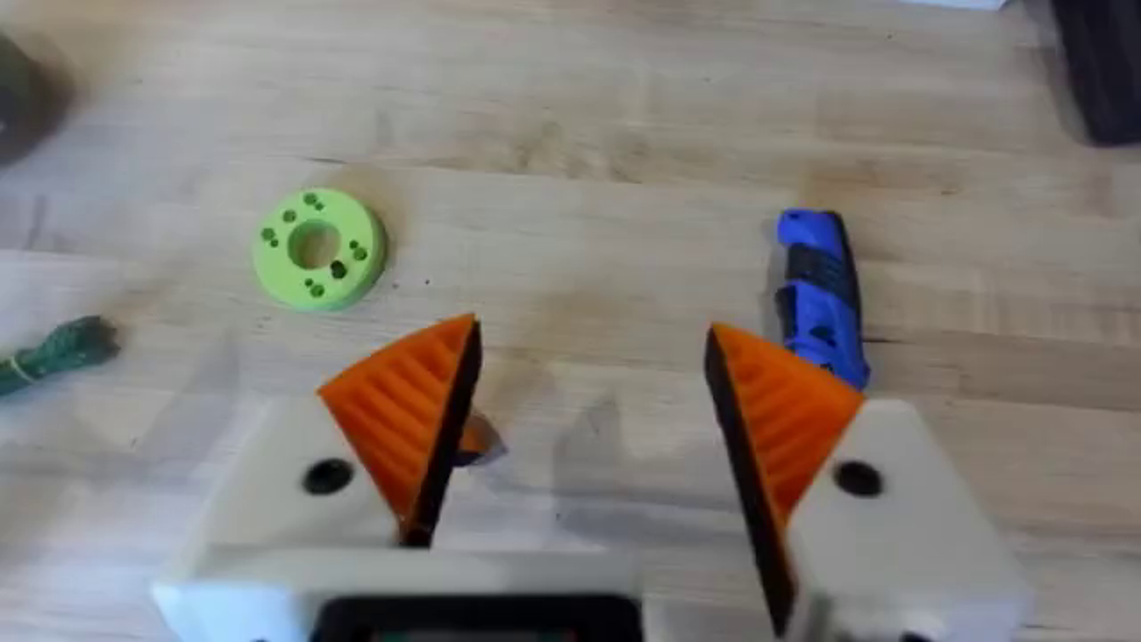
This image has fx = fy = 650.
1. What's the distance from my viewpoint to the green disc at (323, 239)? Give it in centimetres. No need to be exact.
48 cm.
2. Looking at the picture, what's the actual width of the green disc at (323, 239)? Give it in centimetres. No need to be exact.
9 cm.
